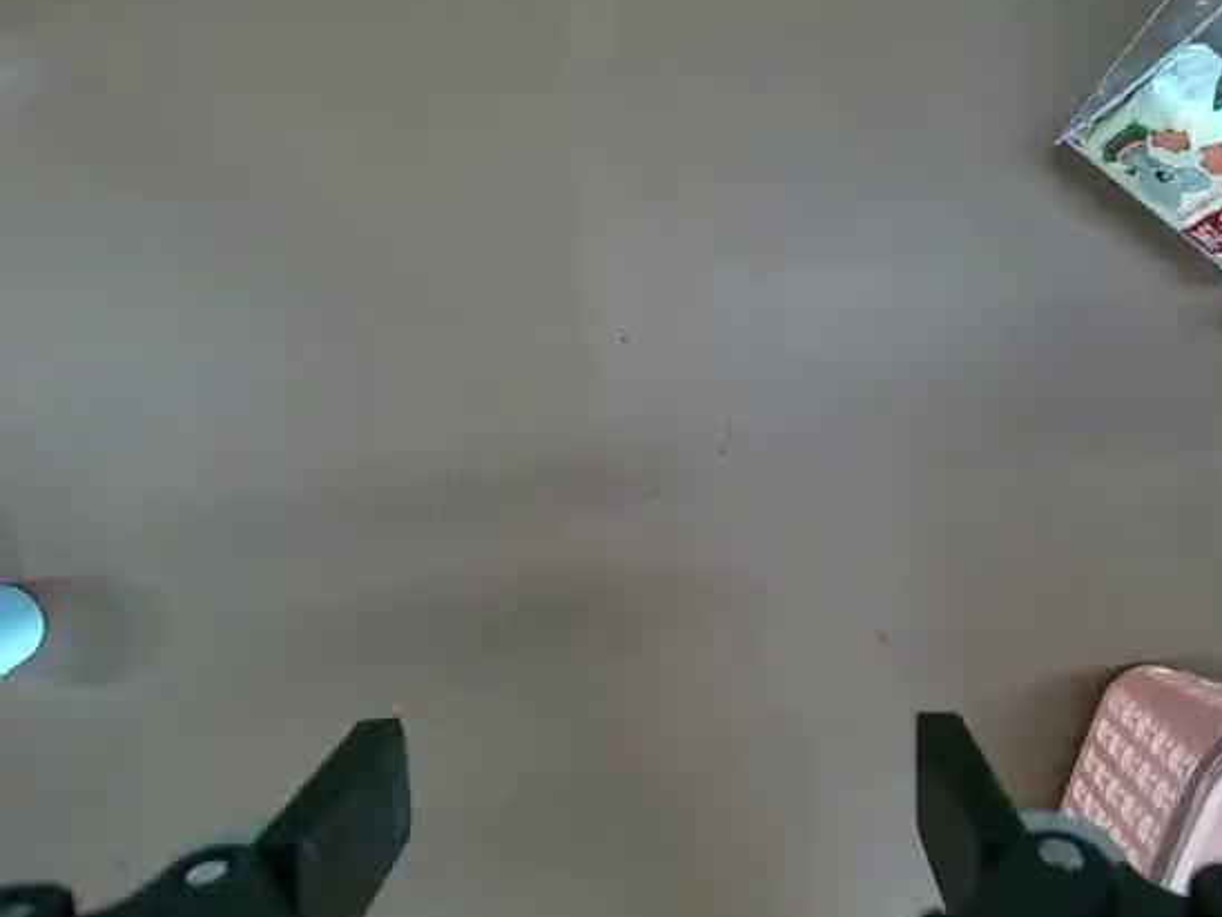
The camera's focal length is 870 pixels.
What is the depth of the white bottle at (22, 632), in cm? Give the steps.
Physical size ≈ 5.1 cm
Edges: (22, 587), (22, 663)
Apparent size = 663 - 587 = 76 px
Distance = focal length · physical size / apparent size = 870 · 5.1 / 76 = 58.4 cm
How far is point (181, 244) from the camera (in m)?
0.59
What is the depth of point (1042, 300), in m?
0.60
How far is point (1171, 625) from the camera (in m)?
0.61
